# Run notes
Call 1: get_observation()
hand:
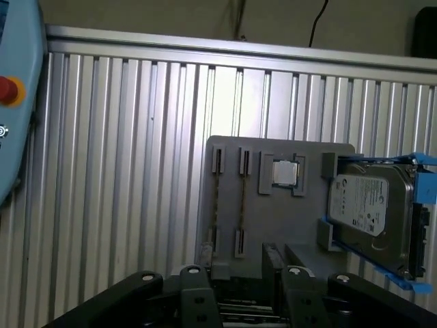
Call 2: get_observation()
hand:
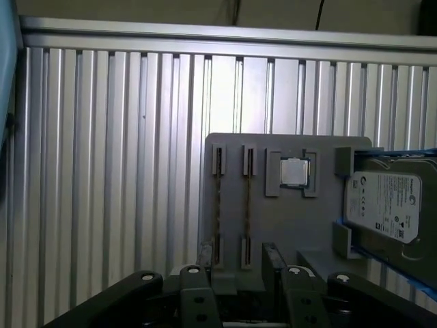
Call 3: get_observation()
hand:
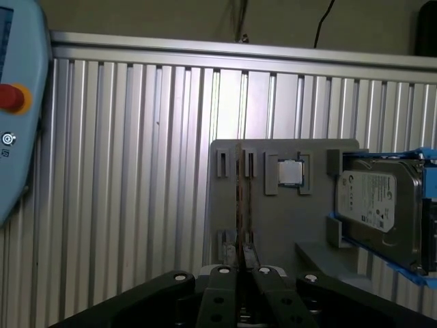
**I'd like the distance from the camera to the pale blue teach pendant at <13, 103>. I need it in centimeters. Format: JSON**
{"answer_cm": 30.8}

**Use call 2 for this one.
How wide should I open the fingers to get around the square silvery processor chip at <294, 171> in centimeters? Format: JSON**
{"answer_cm": 3.3}

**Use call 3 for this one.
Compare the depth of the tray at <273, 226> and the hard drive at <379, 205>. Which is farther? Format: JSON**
{"answer": "tray"}

